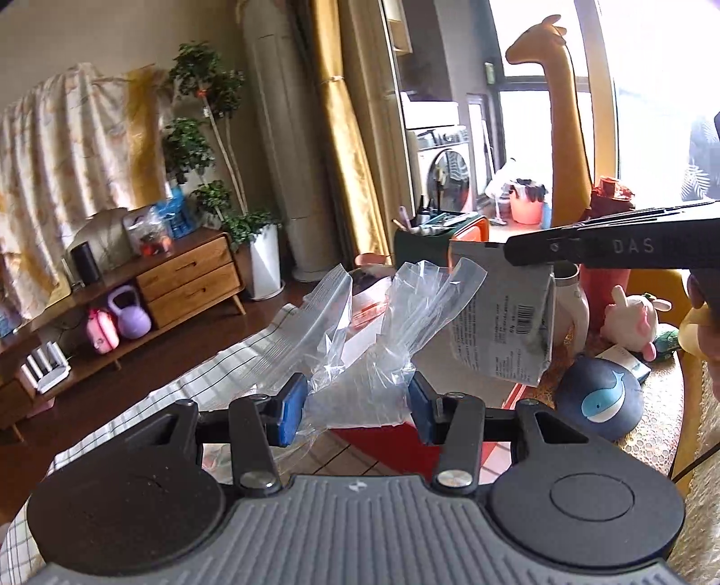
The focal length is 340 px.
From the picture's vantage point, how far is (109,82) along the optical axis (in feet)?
3.65

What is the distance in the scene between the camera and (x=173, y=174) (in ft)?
4.84

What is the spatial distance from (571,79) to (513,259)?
1.07 m

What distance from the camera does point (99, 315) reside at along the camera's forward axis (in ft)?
4.23

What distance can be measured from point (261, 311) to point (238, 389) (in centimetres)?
130.4

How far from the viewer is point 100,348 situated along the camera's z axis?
1.28 m

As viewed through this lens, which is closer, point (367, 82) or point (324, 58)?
point (324, 58)

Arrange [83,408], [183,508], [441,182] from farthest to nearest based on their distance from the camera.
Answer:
[441,182], [83,408], [183,508]

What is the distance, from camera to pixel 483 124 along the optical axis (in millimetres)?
2444

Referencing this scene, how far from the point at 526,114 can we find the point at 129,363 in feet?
11.30

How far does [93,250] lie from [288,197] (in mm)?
1172

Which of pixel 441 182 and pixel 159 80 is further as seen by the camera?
pixel 441 182

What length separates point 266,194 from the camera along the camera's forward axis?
1.88 m

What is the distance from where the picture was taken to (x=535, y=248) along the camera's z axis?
171 millimetres

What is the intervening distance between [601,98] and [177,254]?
1983 mm

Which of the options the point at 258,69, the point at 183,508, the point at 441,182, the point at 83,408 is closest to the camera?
the point at 183,508

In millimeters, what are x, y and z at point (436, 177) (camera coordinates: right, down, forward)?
(519, -787, 2045)

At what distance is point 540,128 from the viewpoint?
2311mm

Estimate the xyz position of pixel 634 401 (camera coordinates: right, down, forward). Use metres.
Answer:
(0.385, 0.142, 0.331)

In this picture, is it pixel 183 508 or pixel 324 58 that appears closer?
pixel 183 508

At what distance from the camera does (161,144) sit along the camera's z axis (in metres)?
1.39

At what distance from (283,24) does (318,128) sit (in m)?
0.66

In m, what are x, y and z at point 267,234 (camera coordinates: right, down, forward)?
(-0.491, -0.357, 1.803)
